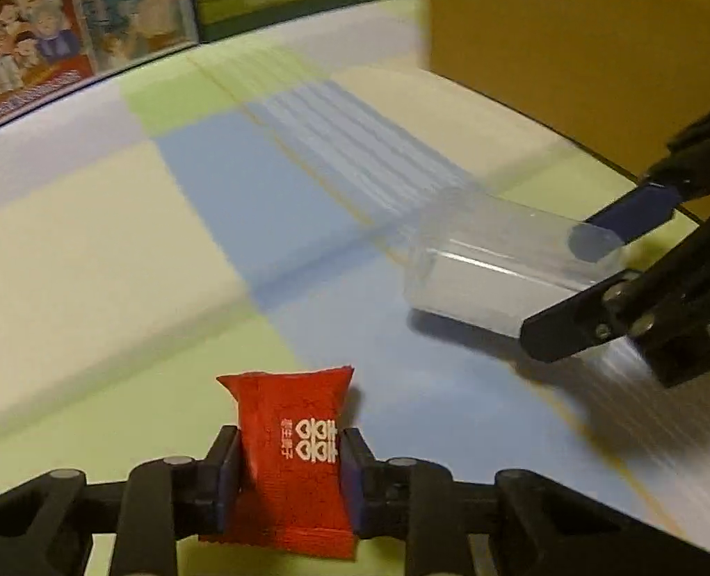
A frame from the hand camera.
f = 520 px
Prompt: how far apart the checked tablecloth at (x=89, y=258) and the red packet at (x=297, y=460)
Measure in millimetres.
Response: 176 millimetres

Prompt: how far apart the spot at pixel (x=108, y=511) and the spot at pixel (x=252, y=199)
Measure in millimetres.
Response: 212 millimetres

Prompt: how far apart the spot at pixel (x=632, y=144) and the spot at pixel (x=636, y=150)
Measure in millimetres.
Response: 5 millimetres

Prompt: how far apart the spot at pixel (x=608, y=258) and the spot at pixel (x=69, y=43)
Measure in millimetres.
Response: 436 millimetres

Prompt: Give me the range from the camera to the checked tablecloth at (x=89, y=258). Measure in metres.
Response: 0.247 metres

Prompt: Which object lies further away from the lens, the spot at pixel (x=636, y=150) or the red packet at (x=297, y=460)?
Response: The spot at pixel (x=636, y=150)

